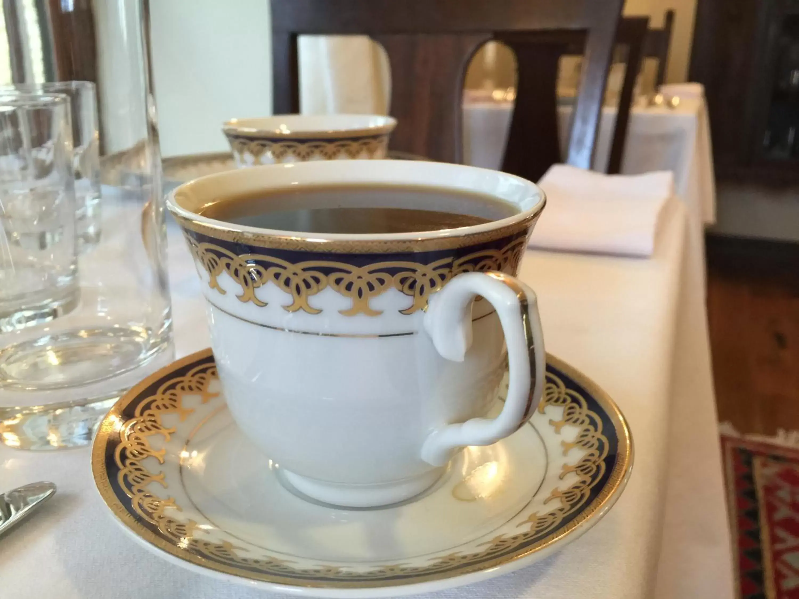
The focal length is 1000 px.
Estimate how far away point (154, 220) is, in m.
0.347
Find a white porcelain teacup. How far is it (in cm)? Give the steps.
Location: (369, 323)
Opposite edges: (168, 205), (538, 397)
Span in pixels = sqrt((538 - 168)^2 + (397 - 205)^2) = 417 px
Physical span ≈ 10.5 cm
Depth = focal length * physical span / span in pixels = 1000 * 10.5 / 417 = 25.2 cm
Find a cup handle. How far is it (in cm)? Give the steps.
Location: (516, 341)
Opposite edges: (481, 443), (494, 271)
Span in pixels = sqrt((494 - 481)^2 + (443 - 271)^2) = 172 px
Physical span ≈ 4.2 cm
Depth = focal length * physical span / span in pixels = 1000 * 4.2 / 172 = 24.4 cm
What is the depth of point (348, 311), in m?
0.244
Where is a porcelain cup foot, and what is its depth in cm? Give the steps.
Location: (363, 490)
Opposite edges: (294, 487), (439, 476)
Span in pixels = sqrt((439 - 294)^2 + (487 - 476)^2) = 145 px
Physical span ≈ 3.9 cm
Depth = focal length * physical span / span in pixels = 1000 * 3.9 / 145 = 26.9 cm
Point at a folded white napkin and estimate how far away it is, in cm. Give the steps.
Location: (602, 211)
Opposite edges: (541, 216), (665, 204)
Span in pixels = sqrt((665 - 541)^2 + (216 - 204)^2) = 125 px
Physical span ≈ 6.5 cm
Depth = focal length * physical span / span in pixels = 1000 * 6.5 / 125 = 52.0 cm
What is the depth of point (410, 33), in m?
0.700
